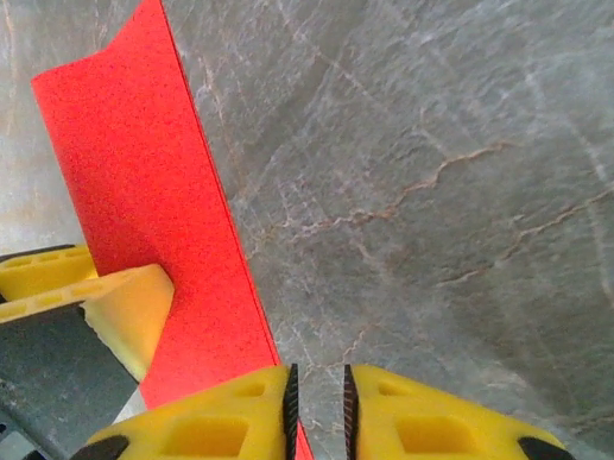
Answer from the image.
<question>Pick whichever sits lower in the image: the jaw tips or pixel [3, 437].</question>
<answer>pixel [3, 437]</answer>
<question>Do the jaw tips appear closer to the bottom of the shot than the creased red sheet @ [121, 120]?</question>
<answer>yes</answer>
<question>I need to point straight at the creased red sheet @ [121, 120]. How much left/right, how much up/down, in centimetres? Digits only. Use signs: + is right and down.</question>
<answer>[-7.4, -2.8]</answer>
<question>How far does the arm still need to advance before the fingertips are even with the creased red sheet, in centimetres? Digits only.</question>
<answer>9.9</answer>
